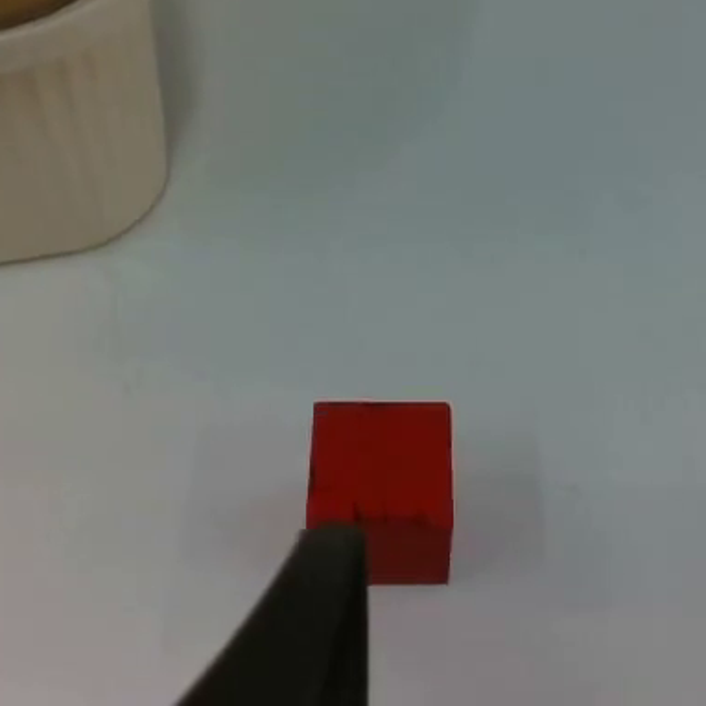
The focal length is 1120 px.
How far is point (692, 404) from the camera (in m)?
0.464
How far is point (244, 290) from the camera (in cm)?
50.0
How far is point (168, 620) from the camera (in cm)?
40.2
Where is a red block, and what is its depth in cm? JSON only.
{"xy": [382, 456], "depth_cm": 38.5}
